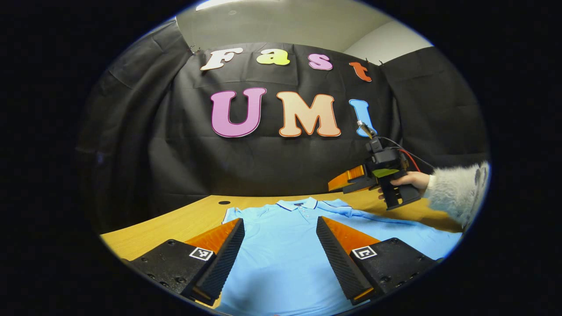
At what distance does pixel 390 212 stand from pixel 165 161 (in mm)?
1112

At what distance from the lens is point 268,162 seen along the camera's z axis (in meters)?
0.684

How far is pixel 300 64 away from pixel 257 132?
585 millimetres

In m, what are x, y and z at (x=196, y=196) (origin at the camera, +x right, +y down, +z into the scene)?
(-0.470, 0.221, 0.661)

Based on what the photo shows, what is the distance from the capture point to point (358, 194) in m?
0.564

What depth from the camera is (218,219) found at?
362mm

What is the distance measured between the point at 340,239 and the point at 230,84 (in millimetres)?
885

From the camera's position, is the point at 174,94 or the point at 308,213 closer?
the point at 308,213

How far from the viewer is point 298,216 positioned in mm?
391

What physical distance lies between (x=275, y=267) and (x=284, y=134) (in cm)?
62.4

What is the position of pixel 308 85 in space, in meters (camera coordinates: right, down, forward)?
(0.156, -0.492, 0.685)

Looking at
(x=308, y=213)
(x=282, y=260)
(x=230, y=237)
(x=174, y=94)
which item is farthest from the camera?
(x=174, y=94)

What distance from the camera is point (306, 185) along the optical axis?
69.3 centimetres

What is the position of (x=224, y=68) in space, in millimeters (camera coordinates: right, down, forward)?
(-366, -683, 662)

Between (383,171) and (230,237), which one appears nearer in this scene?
(230,237)

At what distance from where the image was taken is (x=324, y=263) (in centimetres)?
15.7

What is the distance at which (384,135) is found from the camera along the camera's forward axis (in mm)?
702

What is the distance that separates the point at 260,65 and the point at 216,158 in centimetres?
69.5

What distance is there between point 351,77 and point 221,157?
99.4 centimetres

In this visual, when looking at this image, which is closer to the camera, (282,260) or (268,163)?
(282,260)

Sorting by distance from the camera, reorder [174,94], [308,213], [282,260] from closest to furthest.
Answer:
[282,260]
[308,213]
[174,94]

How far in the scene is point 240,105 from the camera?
0.671 m

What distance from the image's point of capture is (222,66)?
66.1 cm
